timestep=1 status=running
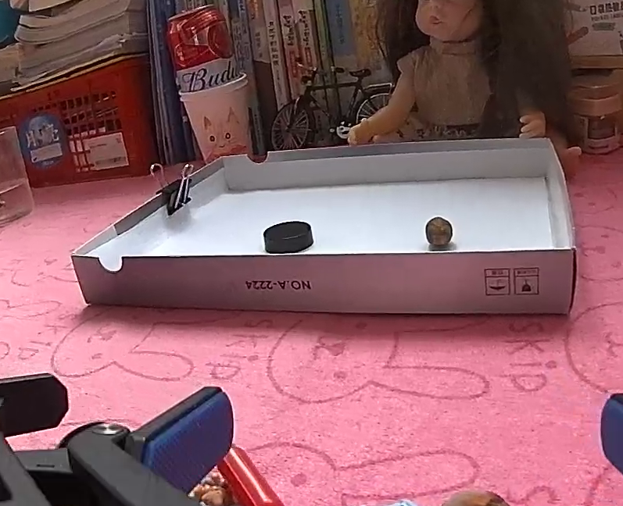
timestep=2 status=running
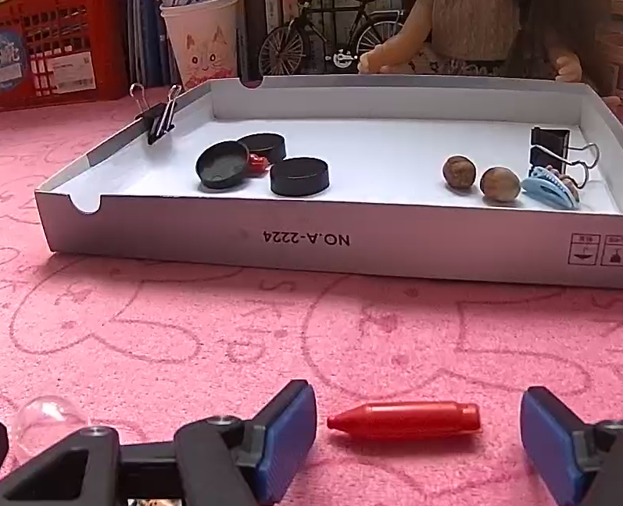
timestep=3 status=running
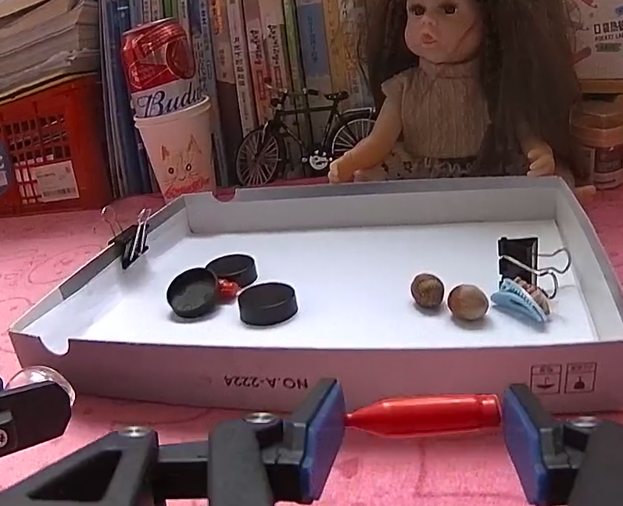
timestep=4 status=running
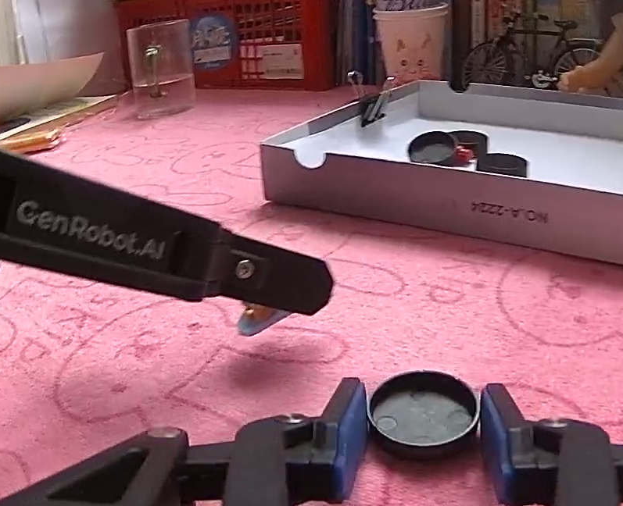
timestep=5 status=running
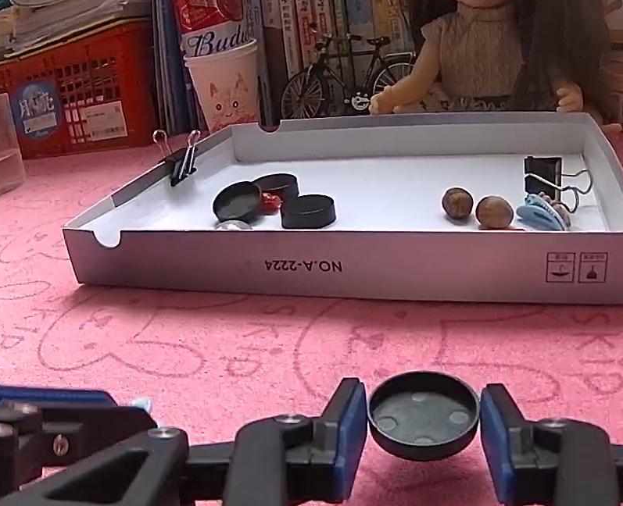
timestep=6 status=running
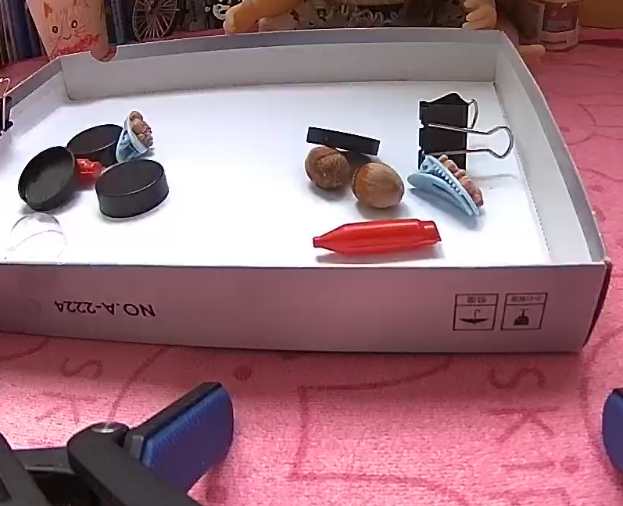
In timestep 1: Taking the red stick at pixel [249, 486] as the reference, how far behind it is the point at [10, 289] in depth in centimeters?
It's 25.8 cm farther away.
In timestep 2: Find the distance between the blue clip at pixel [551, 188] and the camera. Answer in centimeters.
Close to 28.9 cm.
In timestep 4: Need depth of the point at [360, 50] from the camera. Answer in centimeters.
Approximately 66.5 cm.
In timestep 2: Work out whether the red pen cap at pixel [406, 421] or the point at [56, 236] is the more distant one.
It would be the point at [56, 236].
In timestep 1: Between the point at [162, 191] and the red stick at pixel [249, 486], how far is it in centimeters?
About 33.8 cm apart.
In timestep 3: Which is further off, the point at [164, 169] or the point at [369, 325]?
The point at [164, 169], by depth.
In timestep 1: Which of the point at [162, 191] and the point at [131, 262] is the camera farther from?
The point at [162, 191], by depth.
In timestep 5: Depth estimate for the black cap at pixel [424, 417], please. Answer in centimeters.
The black cap at pixel [424, 417] sits about 15.8 cm away.
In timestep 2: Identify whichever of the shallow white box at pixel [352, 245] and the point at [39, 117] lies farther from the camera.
The point at [39, 117] lies farther out.
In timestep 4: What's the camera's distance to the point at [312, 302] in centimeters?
18.0 cm or so.
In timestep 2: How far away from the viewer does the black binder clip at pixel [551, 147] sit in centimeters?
That's 30.0 cm.
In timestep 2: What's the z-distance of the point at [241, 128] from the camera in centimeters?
Maybe 44.8 cm.
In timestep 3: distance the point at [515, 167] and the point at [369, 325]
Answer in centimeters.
They're about 21.7 cm apart.
